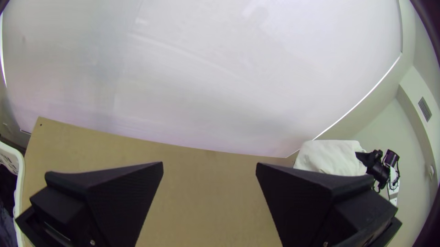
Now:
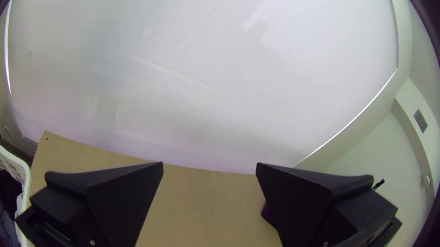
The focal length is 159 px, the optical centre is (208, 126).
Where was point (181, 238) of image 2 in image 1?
[186, 226]
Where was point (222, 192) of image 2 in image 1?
[228, 174]
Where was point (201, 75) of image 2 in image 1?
[203, 47]
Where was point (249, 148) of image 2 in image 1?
[255, 128]
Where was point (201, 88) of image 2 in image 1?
[204, 61]
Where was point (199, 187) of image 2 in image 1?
[204, 169]
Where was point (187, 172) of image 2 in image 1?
[191, 153]
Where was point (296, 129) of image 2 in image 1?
[303, 109]
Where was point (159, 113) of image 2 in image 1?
[159, 90]
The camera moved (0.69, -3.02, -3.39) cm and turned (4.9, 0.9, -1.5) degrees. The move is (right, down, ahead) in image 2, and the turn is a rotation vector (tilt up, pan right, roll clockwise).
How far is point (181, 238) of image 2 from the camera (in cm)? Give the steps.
Match in image 1: (186, 226)
Lens distortion: too large to triangulate
Depth by eye ≈ 36.5 cm
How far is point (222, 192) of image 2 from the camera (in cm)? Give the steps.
Match in image 1: (228, 174)
Lens distortion: small
Without the rotation = (228, 174) rotated by (-4.9, -0.9, 1.5) degrees = (225, 190)
Shift in x = 225 - 222 = 3 px, too small to triangulate
Depth by eye ≈ 56.3 cm
